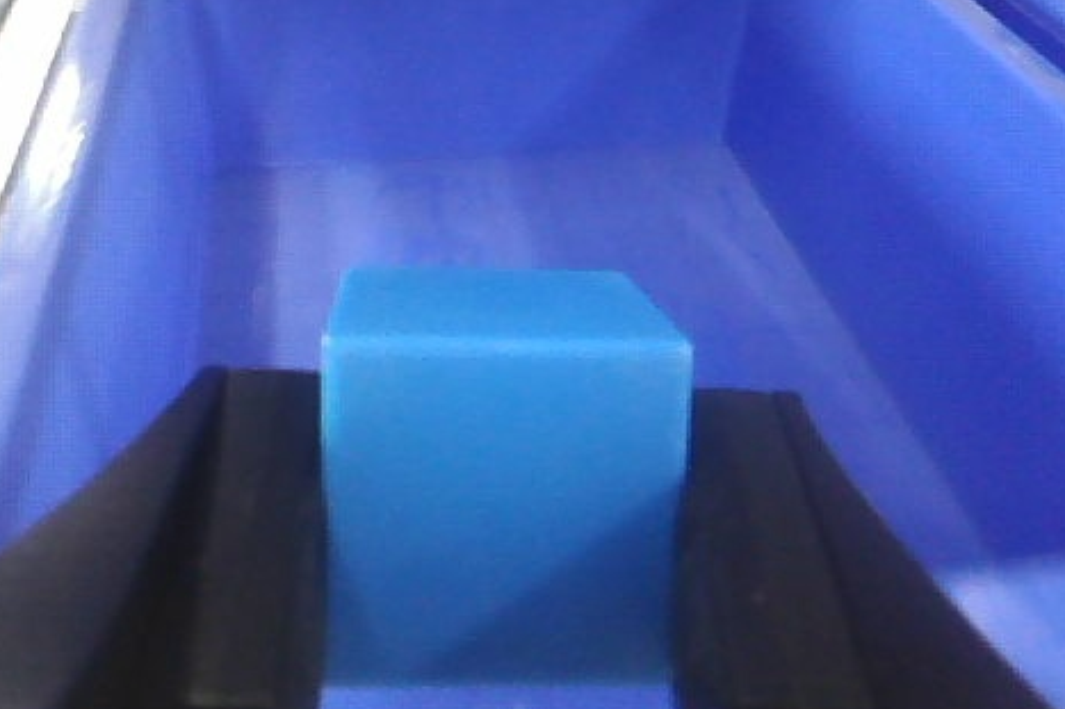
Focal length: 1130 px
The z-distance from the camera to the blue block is 10.2 centimeters.
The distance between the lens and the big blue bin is 52.4 centimeters.
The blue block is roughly 3.2 centimeters across.
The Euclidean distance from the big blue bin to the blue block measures 46.1 centimeters.
